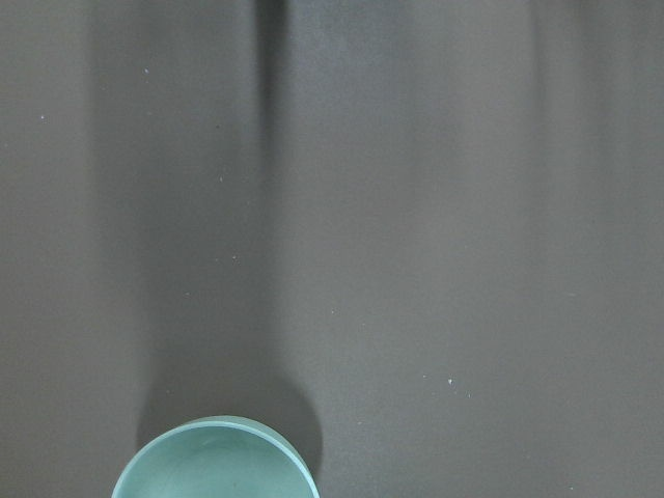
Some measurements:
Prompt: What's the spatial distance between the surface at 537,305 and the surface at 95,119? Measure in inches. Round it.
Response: About 14 in.

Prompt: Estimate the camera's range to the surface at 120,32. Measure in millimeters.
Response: About 344 mm.

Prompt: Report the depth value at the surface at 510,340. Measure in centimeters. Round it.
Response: About 35 cm.

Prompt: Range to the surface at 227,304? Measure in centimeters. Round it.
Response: About 35 cm.

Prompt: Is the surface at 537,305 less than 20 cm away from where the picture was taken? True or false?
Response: False.

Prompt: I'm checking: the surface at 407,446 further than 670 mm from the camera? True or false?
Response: False.

